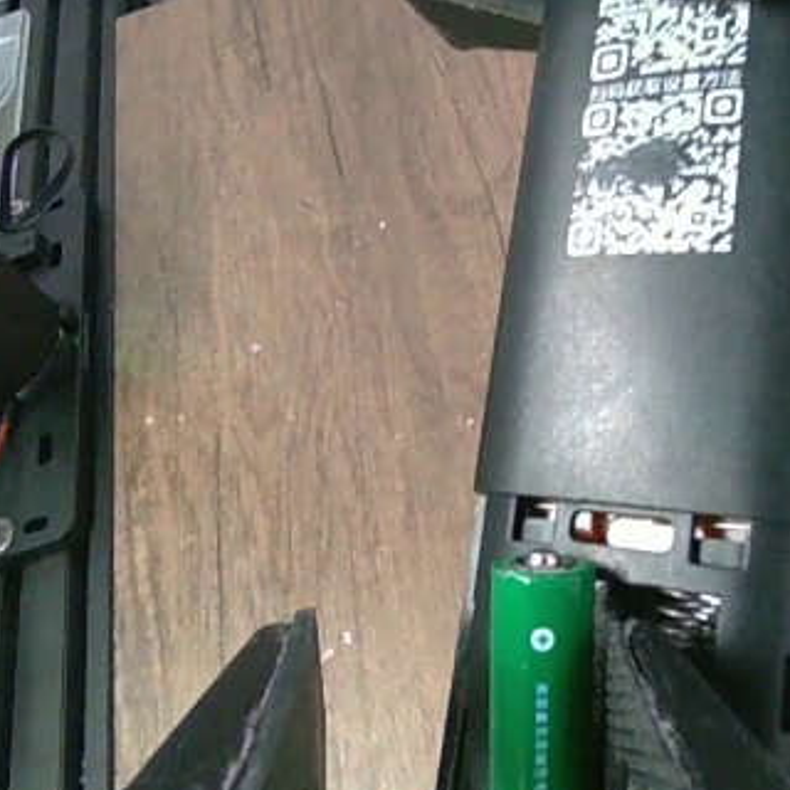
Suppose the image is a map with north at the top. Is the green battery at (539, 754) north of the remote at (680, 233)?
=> No.
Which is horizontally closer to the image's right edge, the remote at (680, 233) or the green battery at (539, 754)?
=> The remote.
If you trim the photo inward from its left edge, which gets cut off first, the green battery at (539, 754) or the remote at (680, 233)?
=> The green battery.
